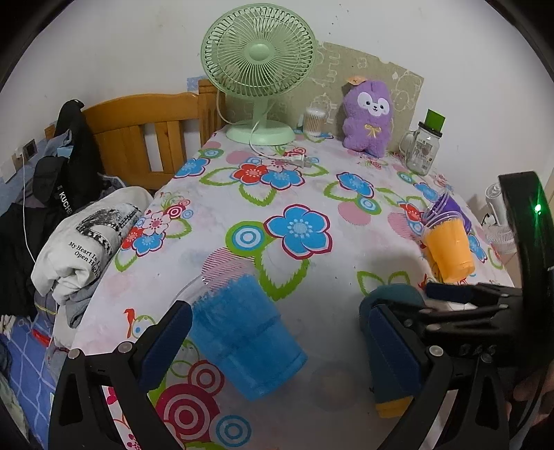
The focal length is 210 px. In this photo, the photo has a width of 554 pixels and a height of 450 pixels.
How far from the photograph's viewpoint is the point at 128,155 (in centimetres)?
58.8

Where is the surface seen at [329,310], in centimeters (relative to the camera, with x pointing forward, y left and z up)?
(19.3, -4.8, -6.6)

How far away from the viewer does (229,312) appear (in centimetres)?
11.6

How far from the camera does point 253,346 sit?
0.112 m

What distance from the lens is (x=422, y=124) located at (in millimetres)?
392

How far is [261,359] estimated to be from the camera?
11.0 cm

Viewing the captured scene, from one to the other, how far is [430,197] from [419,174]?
0.393 ft

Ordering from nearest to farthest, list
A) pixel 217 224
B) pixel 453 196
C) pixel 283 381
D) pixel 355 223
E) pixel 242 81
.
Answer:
pixel 283 381
pixel 217 224
pixel 355 223
pixel 242 81
pixel 453 196

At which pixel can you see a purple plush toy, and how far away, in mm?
(369, 118), 432 mm

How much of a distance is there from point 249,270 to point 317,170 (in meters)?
0.258

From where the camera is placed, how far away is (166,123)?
51.6 cm

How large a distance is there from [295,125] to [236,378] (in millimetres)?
622

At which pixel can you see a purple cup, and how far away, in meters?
[450, 206], 0.261 meters

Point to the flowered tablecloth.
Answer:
[312,180]

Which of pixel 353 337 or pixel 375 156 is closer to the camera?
pixel 353 337

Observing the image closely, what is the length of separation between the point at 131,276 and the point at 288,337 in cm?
17.7

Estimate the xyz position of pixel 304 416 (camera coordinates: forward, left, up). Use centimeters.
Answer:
(12.3, -2.0, -13.6)

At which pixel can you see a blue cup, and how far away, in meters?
(242, 332), 0.114 meters

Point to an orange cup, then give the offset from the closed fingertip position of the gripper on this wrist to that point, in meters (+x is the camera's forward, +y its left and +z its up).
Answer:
[450,253], offset (0.078, -0.220, 0.020)

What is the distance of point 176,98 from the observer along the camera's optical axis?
454 mm

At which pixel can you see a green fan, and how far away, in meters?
[260, 66], 0.284 meters

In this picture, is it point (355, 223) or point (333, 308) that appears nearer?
point (333, 308)

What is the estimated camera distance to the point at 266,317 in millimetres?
125
